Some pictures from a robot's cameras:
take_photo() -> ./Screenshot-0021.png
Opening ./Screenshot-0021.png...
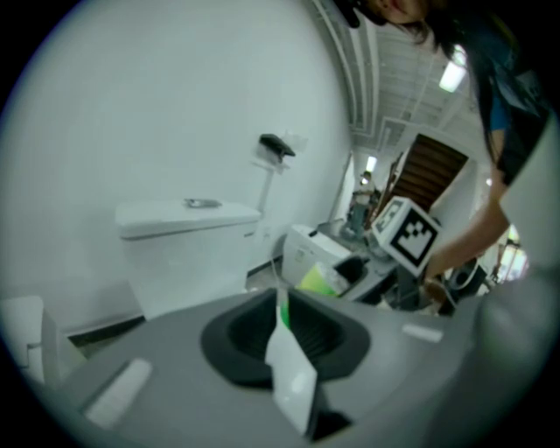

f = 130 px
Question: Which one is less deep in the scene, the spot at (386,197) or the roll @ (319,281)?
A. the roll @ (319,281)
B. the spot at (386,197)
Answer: A

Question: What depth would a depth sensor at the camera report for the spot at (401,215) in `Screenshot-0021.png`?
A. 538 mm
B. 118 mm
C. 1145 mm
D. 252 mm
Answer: B

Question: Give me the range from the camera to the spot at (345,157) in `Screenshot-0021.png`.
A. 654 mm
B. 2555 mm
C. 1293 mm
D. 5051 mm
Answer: B

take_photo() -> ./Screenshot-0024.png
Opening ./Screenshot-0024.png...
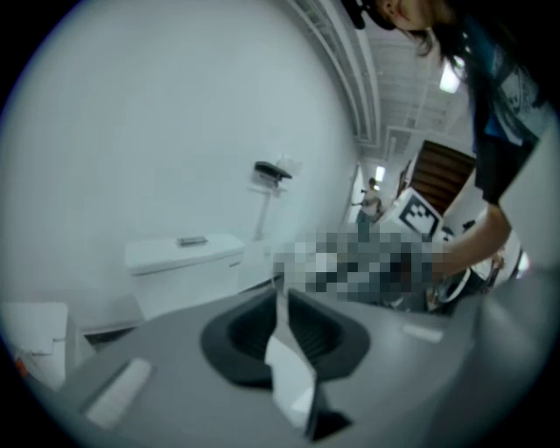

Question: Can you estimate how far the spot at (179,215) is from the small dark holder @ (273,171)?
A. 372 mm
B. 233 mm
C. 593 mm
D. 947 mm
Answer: C

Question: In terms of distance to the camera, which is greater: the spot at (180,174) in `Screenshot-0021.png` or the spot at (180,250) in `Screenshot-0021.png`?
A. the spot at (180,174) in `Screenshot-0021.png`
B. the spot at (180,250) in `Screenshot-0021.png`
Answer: A

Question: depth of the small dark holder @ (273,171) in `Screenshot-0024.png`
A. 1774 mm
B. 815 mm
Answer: B

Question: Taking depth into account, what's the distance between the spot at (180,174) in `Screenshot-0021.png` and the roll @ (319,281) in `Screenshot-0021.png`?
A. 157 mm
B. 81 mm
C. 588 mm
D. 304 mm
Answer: C

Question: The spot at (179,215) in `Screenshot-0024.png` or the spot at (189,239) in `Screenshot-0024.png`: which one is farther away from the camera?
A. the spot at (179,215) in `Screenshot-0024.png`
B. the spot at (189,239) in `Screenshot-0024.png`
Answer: A

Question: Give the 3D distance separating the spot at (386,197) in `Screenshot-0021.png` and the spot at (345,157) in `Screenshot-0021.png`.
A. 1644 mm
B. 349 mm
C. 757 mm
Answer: A

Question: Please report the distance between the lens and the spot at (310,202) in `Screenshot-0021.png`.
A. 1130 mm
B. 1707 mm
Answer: B

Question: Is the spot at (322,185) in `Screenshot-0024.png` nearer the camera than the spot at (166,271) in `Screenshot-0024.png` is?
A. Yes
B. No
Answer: B

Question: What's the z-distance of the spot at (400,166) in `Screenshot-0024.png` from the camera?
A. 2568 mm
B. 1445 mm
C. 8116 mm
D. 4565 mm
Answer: A

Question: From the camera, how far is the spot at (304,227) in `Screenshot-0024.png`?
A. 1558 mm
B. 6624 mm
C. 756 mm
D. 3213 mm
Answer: A

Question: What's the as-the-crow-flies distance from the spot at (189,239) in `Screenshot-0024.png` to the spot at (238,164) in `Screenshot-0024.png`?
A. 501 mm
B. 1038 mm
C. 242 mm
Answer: A

